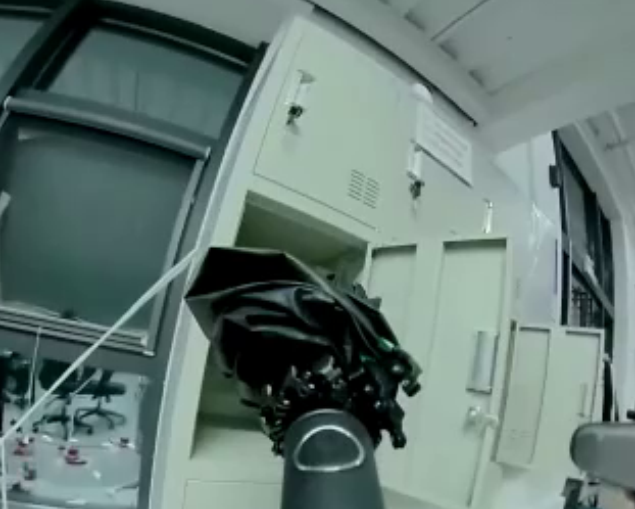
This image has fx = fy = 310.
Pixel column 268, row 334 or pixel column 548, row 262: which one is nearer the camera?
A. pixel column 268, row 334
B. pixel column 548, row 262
A
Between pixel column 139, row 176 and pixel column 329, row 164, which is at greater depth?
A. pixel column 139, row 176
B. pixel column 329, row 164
A
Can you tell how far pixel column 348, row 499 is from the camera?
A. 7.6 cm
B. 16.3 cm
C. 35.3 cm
A
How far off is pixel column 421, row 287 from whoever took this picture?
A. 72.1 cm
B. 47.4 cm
B
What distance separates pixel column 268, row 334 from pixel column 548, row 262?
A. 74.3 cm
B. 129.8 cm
B
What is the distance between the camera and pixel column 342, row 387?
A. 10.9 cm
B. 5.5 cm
A
